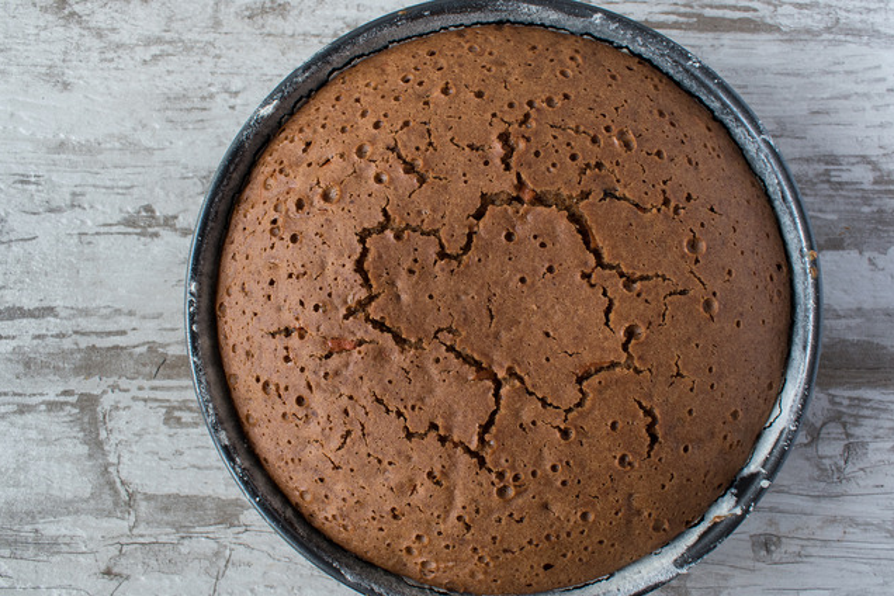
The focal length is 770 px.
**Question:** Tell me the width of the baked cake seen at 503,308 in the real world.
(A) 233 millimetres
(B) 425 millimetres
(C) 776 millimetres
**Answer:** (A)

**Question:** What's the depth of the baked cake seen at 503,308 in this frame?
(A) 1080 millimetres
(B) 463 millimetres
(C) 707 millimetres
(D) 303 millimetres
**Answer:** (D)

